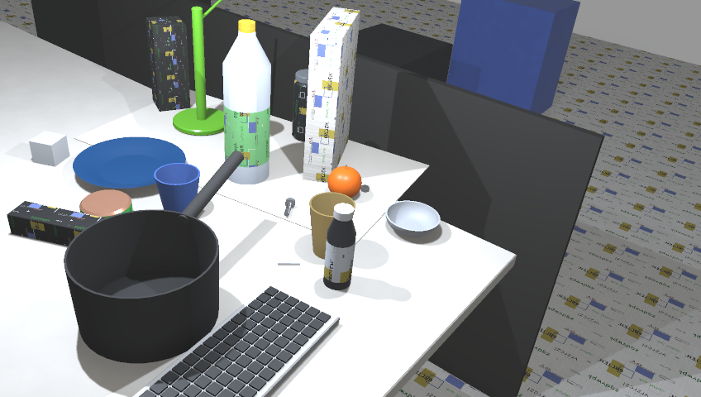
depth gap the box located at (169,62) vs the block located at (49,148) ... 0.221 m
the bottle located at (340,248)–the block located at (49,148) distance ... 0.653 m
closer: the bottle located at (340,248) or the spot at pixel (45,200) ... the bottle located at (340,248)
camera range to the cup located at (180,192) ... 1.073 m
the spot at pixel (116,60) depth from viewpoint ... 2.245 m
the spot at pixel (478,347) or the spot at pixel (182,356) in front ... the spot at pixel (182,356)
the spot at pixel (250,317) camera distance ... 0.885 m
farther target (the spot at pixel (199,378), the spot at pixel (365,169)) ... the spot at pixel (365,169)
